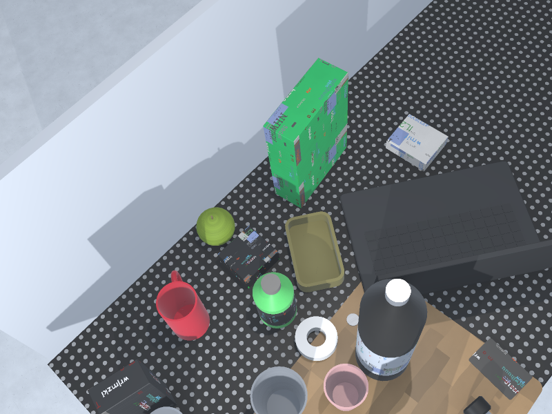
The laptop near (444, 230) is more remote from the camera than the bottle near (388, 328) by 31.4 cm.
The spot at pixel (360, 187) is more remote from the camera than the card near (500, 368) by 17.0 cm.
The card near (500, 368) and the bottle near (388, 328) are 32.0 cm apart.
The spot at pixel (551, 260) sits 103.0 cm from the camera.
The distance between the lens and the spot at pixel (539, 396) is 178.3 cm.
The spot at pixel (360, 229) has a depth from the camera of 115.1 cm.
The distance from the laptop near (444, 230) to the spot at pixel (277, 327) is 33.7 cm.
